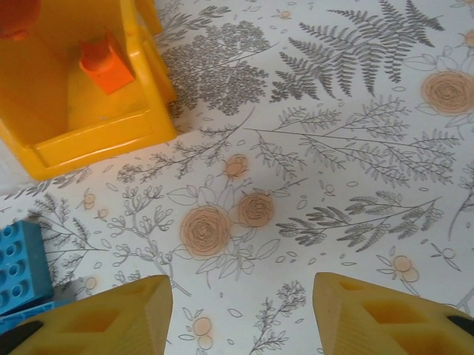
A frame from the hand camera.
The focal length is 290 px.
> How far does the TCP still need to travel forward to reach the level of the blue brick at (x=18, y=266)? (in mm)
94
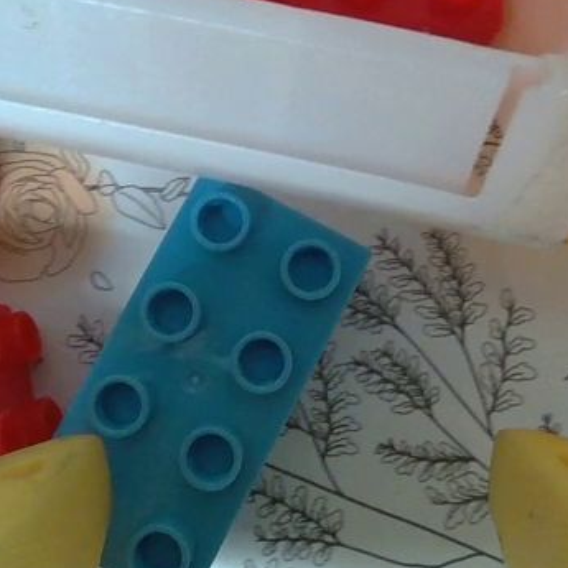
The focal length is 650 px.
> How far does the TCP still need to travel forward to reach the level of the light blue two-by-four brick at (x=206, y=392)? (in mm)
9
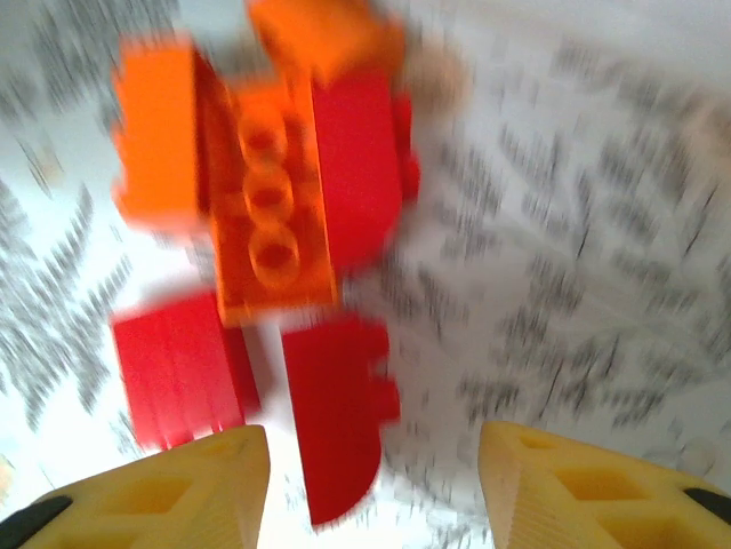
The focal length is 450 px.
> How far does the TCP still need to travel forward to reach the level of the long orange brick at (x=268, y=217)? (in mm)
43
